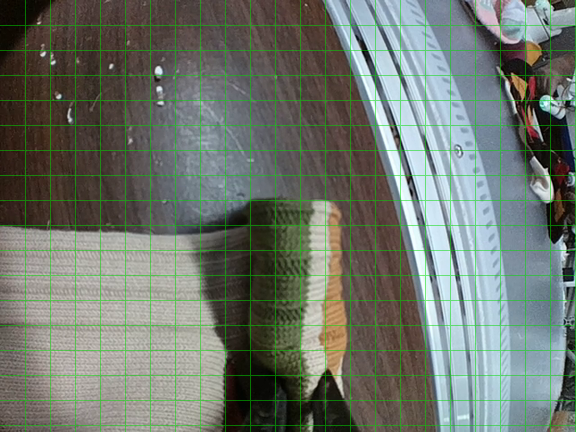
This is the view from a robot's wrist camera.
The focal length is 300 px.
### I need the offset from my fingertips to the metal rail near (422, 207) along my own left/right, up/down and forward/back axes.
right: 2.8 inches, then up: 1.1 inches, then forward: 3.6 inches

